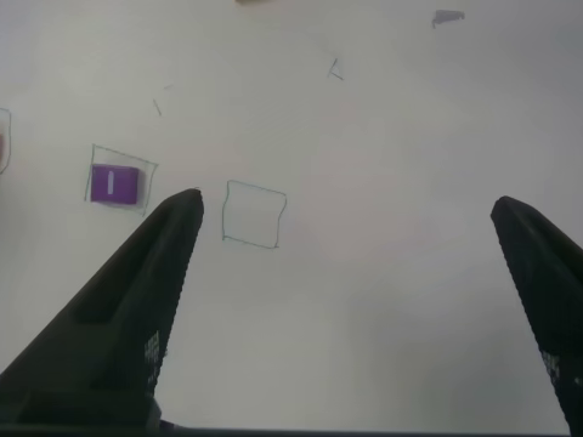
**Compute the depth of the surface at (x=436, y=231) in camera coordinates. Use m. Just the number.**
0.337

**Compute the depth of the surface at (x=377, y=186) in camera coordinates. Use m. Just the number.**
0.334

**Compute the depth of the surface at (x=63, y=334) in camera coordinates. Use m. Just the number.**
0.076

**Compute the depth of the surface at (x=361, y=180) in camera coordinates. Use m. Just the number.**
0.333

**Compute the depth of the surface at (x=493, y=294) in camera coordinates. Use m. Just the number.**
0.340

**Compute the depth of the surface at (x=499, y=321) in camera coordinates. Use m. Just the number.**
0.342

